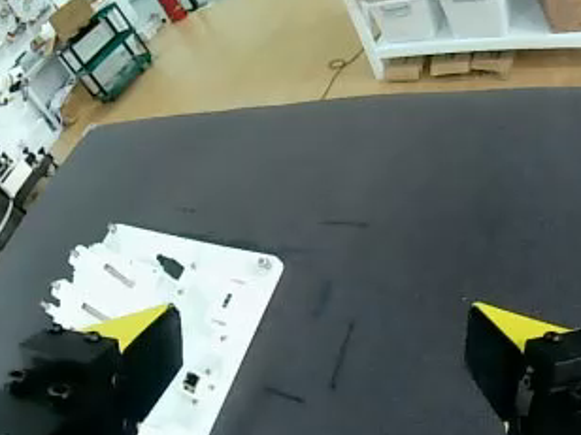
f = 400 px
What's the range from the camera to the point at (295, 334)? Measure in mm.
325 millimeters
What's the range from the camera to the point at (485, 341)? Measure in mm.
91 millimeters
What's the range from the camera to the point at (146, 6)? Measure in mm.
3824 millimeters
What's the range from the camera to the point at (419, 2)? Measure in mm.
1236 millimeters
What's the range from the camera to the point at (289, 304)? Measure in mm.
345 millimeters
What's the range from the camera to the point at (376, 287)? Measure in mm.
316 millimeters
